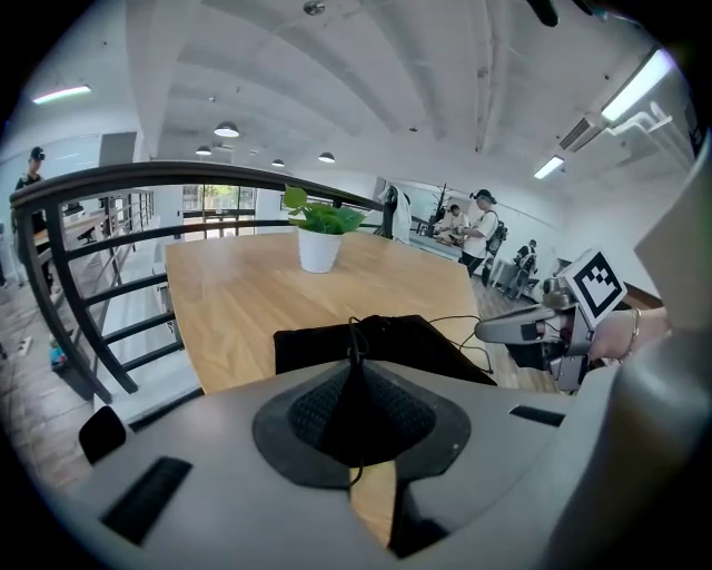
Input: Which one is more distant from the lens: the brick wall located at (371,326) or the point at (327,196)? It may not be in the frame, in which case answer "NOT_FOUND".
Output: NOT_FOUND
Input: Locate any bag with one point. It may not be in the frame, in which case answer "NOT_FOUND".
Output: (383,336)
